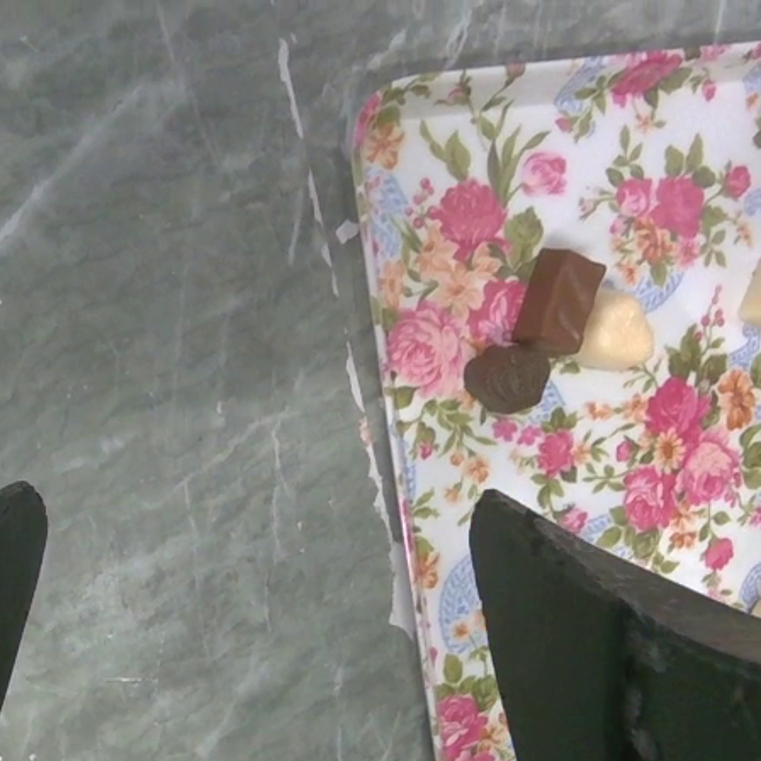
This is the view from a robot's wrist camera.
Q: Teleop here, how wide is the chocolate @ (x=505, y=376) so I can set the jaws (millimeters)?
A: About 29 mm across.
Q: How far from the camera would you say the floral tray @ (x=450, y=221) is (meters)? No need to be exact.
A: The camera is 0.26 m from the floral tray @ (x=450, y=221).
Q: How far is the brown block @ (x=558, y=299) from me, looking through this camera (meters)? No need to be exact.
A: I'd say 0.26 m.
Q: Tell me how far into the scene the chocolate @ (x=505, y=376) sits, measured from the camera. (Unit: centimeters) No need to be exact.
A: Maybe 25 cm.
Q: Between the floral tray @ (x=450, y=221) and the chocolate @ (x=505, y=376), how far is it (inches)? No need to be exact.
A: About 2 in.
